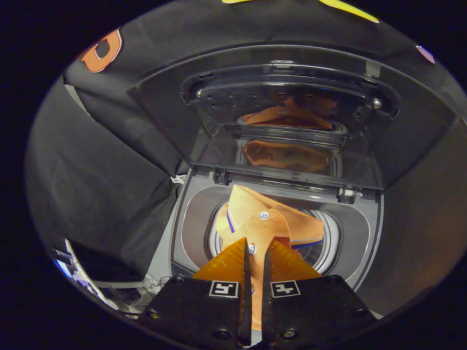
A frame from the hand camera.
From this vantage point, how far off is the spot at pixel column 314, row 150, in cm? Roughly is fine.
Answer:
I'd estimate 15 centimeters.
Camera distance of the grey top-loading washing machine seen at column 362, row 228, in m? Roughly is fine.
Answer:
Roughly 0.17 meters from the viewpoint.
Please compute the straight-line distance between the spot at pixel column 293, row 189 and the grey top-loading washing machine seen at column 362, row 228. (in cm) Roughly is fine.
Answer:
Estimated: 14 centimeters.
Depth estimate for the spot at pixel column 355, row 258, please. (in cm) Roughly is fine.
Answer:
The depth is 15 centimeters.
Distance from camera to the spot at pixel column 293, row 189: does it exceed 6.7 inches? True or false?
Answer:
true
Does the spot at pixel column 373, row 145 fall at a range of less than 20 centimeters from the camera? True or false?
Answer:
true
